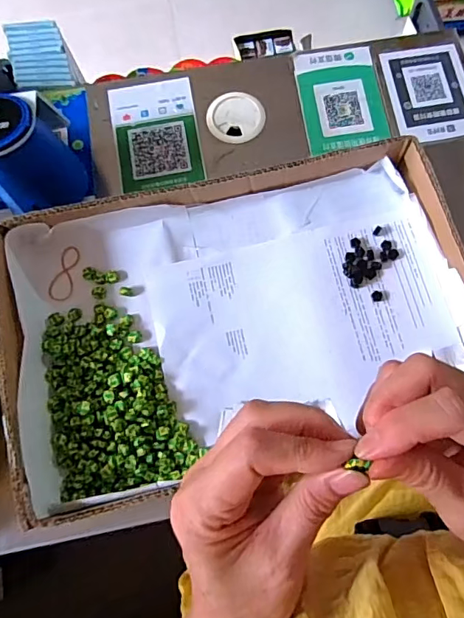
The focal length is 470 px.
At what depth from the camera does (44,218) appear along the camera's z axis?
0.479 meters

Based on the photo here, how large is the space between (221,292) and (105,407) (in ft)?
0.506

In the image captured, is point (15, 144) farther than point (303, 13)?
No

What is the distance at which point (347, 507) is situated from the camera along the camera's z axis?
34.5 centimetres

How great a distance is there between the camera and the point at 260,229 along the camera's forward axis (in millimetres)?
507

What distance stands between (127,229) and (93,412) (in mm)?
188

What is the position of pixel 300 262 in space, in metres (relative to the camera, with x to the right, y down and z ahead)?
(0.075, -0.051, 0.491)

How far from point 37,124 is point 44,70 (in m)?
0.185

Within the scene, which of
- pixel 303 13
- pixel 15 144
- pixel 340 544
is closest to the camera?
pixel 340 544

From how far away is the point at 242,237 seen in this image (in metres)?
0.508

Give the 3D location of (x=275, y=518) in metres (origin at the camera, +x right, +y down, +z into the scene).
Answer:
(0.020, 0.090, 0.210)

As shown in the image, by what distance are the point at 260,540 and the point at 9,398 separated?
303 millimetres

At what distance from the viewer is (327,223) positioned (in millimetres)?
497

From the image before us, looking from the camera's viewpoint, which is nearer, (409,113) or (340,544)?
(340,544)

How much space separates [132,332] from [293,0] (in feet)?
5.171

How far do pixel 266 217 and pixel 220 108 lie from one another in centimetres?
15.4

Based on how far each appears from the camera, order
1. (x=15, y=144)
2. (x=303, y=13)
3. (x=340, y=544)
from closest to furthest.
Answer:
(x=340, y=544) < (x=15, y=144) < (x=303, y=13)

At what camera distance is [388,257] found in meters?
0.477

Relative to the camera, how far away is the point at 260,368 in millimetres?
476

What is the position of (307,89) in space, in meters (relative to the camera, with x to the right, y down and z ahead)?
(0.093, -0.269, 0.549)

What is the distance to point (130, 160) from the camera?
55.3 centimetres

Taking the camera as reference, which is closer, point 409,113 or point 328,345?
point 328,345

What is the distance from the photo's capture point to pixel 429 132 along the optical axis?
1.706 ft
